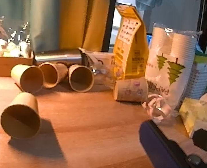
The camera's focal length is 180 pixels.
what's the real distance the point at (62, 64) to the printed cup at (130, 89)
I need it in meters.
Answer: 0.212
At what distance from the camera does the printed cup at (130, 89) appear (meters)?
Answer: 0.462
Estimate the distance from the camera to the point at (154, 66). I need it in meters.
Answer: 0.500
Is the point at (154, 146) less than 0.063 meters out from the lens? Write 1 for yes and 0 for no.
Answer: 0
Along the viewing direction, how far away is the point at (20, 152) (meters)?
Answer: 0.243
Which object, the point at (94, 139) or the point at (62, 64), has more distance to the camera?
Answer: point at (62, 64)
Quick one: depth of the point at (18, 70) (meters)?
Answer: 0.414
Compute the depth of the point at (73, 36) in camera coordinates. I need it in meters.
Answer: 0.597
